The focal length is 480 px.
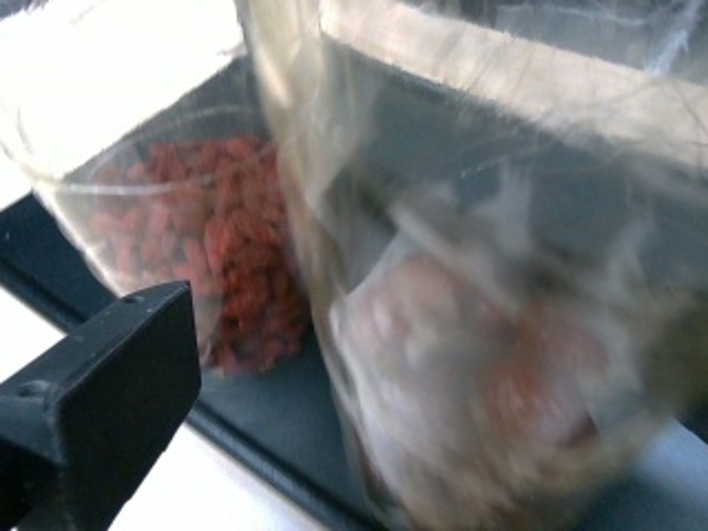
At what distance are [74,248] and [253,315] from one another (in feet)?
0.348

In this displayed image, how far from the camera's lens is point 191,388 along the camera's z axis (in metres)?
0.085

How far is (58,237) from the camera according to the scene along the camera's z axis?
20.4cm

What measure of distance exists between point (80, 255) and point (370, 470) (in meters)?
0.144

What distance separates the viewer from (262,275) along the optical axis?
0.129 meters

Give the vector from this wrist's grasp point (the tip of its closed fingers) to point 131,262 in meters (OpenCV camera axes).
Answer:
(-0.069, -0.007, 0.007)

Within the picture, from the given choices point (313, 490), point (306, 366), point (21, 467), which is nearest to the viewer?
point (21, 467)

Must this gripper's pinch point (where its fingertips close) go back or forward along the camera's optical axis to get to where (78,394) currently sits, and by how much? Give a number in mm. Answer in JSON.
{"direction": "back", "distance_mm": 52}

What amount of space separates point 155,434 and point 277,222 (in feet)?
0.203

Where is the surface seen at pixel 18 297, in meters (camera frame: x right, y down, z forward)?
(-0.122, 0.012, 0.183)

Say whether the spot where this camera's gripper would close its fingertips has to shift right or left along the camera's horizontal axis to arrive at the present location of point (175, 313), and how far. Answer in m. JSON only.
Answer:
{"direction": "left", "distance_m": 0.045}

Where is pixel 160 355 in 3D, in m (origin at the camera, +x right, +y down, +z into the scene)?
(-0.030, 0.014, 0.076)

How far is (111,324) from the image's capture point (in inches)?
2.88

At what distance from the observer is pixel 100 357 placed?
6.5 centimetres

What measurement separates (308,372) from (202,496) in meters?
0.049

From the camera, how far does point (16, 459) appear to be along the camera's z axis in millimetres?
59

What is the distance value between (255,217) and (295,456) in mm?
72

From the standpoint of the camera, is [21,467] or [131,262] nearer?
[21,467]

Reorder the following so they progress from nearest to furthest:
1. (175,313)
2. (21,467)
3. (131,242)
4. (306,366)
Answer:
(21,467) < (175,313) < (131,242) < (306,366)

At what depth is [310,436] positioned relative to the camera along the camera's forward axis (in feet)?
0.478

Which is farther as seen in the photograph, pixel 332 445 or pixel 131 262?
pixel 332 445

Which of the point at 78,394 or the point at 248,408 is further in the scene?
the point at 248,408

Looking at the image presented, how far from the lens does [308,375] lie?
0.518 ft

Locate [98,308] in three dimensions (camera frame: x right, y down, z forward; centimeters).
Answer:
(-9.2, 1.6, 18.0)

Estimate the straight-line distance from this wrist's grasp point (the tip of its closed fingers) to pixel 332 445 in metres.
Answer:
0.061

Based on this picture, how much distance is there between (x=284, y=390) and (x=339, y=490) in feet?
0.116

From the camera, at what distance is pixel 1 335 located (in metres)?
0.193
